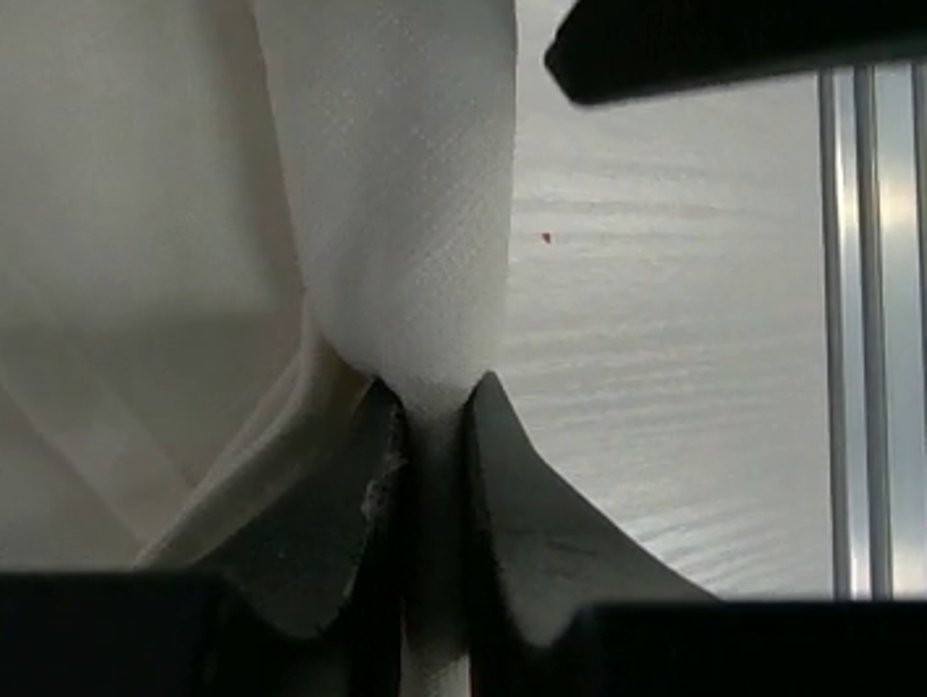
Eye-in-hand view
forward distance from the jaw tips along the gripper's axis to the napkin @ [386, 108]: 2.2 centimeters
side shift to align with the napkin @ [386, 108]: left 0.6 centimeters
